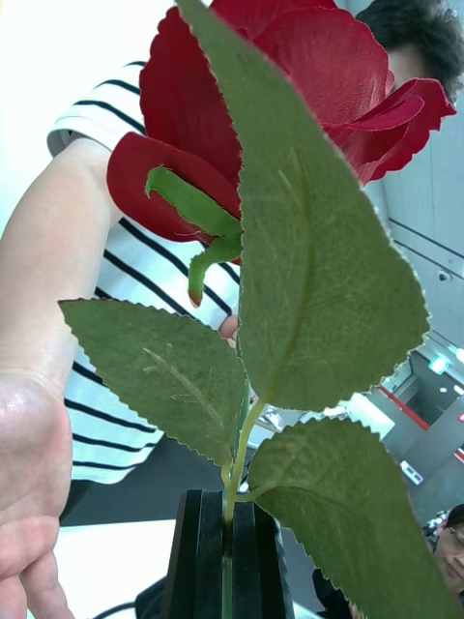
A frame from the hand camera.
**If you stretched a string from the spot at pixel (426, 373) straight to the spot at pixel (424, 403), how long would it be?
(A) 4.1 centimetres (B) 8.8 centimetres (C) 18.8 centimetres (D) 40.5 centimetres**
D

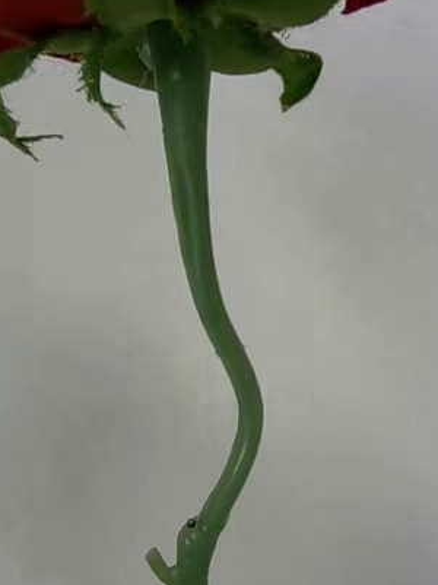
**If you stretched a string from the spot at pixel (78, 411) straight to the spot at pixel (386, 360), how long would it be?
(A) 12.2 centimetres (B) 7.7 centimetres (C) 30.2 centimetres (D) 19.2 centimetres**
A

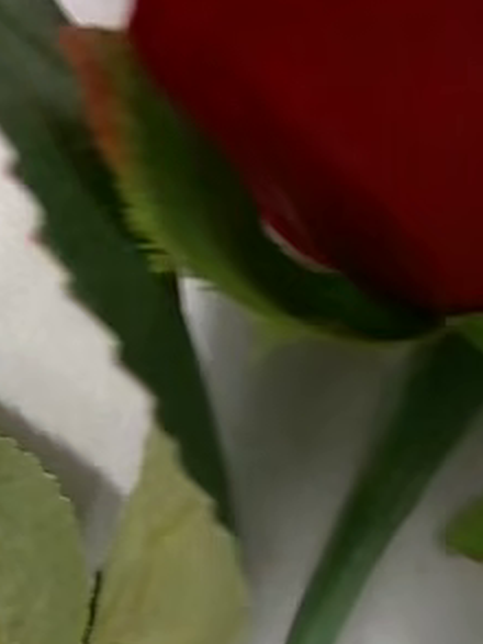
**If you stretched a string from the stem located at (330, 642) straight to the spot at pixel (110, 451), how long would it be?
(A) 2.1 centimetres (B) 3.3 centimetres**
B

